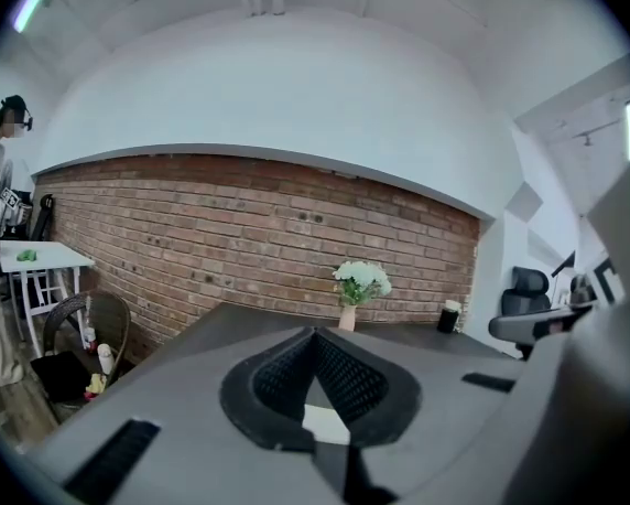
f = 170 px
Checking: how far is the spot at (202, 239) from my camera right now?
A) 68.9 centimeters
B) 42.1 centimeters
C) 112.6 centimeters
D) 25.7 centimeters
A
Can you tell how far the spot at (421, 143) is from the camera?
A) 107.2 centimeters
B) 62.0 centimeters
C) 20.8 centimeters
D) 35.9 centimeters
B
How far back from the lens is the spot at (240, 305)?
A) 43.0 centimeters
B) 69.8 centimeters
B
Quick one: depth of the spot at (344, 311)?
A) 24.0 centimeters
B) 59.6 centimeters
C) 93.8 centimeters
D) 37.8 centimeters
B
